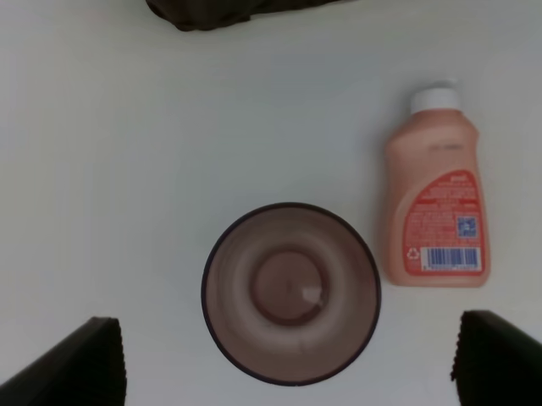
Query: How far from the camera would you say the pink bottle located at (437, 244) is?
Result: 26.3 cm
Query: Forward gap along the gripper's pointing direction between gripper tips and the mauve cup?
Result: 15.1 cm
Query: Is the closest approach of the TCP's axis to the mauve cup within 4 cm? Answer yes or no.
Result: no
Query: Test item: indicate whether the pink bottle is located left or right of the gripper.
Result: right
